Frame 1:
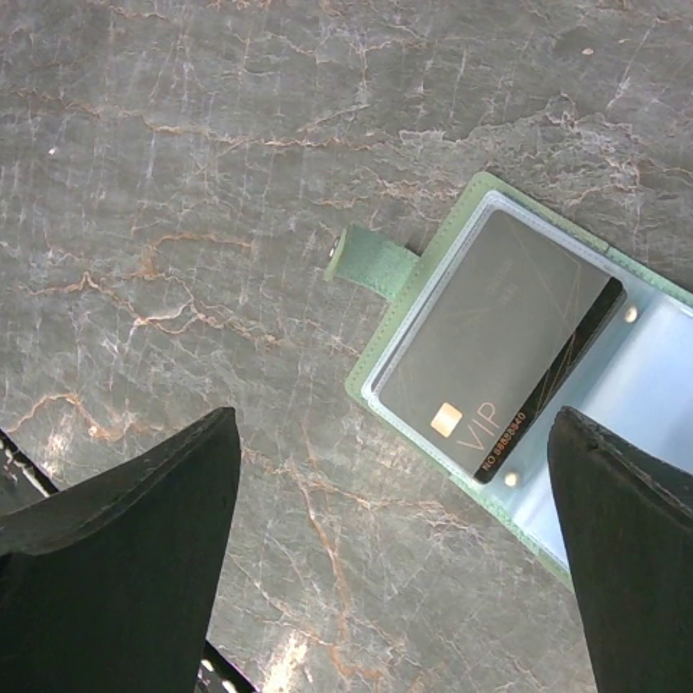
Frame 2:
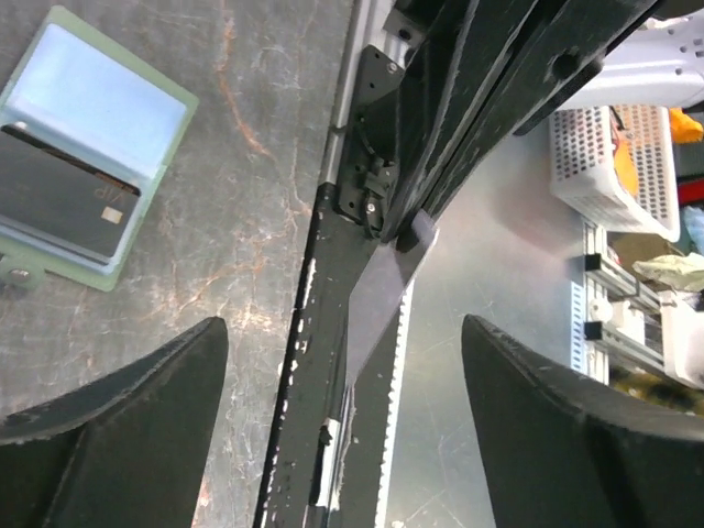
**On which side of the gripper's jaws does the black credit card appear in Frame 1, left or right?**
right

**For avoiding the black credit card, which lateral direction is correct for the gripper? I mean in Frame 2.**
right

